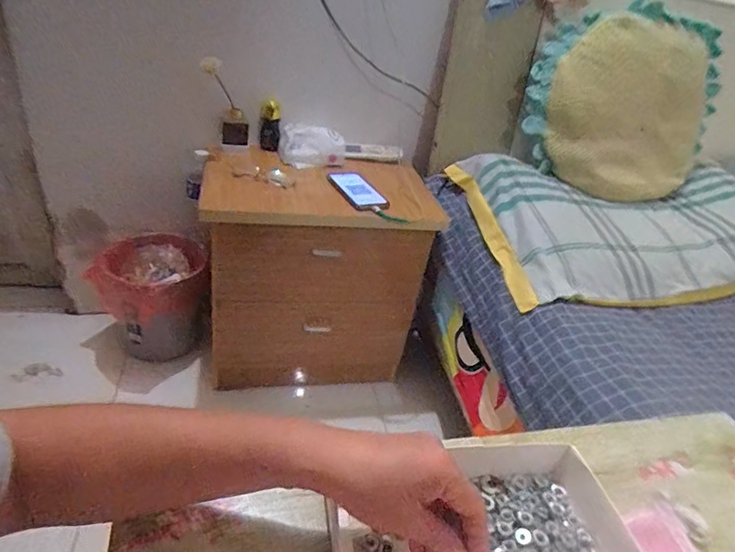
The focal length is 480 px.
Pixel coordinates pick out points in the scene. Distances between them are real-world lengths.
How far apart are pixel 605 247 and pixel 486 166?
0.284 m

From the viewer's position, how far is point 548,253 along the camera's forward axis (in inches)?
32.65

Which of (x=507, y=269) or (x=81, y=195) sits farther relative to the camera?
(x=81, y=195)

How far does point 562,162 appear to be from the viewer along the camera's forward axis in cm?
102.4

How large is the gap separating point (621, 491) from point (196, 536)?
1.141 ft

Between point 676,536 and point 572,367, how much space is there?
12.83 inches

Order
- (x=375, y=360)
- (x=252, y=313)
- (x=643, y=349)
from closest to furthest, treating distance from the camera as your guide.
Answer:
(x=643, y=349) < (x=252, y=313) < (x=375, y=360)

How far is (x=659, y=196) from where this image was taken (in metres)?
1.045

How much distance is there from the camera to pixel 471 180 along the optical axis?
1000 mm

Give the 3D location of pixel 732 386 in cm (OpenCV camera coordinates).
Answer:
(55.0, 16.6, 72.9)

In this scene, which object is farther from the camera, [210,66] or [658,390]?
[210,66]

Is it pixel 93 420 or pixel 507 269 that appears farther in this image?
pixel 507 269

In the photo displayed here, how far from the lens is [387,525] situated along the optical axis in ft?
1.003

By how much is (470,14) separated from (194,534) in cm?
123.8

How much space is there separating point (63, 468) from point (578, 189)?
0.994m

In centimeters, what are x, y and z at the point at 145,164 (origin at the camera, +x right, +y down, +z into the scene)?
(-55.7, -27.9, 121.5)

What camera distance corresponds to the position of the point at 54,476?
0.283 m

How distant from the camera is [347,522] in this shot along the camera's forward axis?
0.349 m

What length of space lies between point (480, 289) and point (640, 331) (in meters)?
0.264

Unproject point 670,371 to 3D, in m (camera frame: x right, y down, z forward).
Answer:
(0.448, 0.141, 0.716)

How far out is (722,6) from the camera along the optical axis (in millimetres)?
1235

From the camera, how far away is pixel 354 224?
2.883 ft

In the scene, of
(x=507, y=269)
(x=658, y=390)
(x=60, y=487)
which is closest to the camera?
(x=60, y=487)
